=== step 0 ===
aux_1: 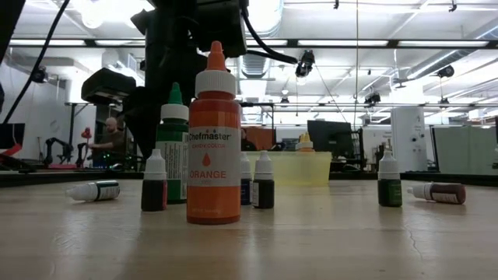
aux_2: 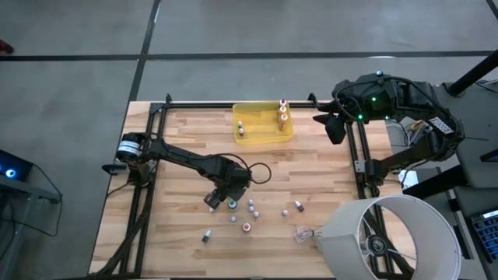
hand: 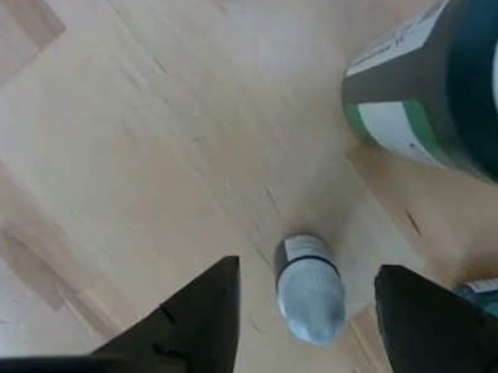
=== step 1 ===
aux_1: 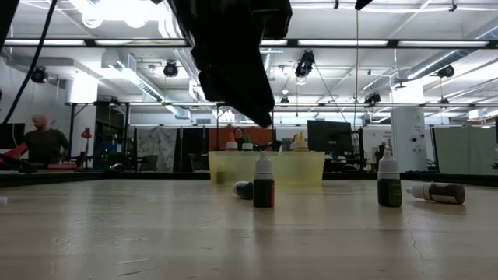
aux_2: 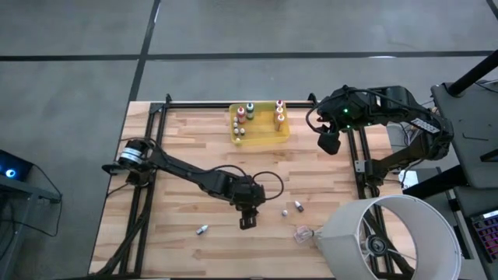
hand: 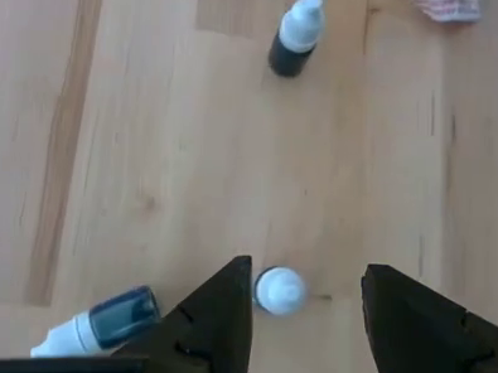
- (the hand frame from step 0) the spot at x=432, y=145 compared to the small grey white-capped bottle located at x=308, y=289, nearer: The spot at x=432, y=145
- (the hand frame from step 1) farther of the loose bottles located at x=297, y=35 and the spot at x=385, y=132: The spot at x=385, y=132
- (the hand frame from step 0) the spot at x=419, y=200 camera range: 131 millimetres
